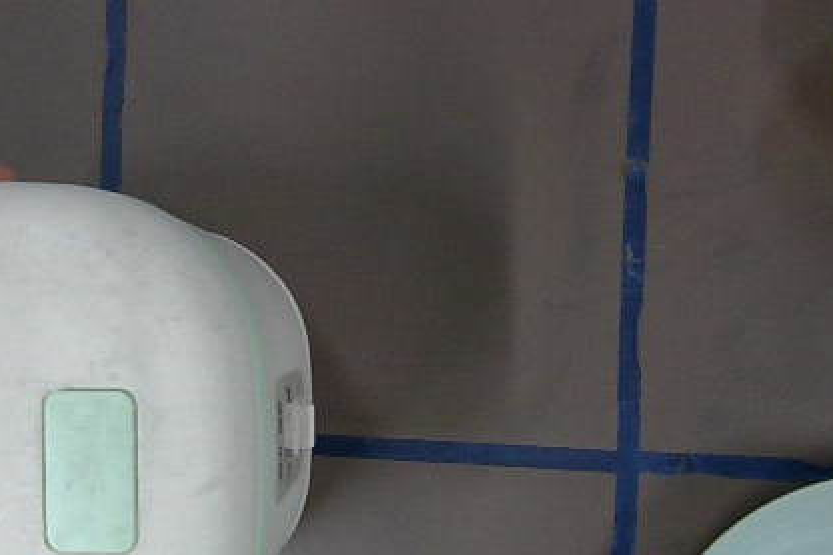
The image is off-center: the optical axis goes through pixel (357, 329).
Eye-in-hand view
Determine the vector, in centimeters, from the camera's origin to the pale green rectangular button, with components along x right, y down, z forward.
[-7.3, 2.6, 25.1]

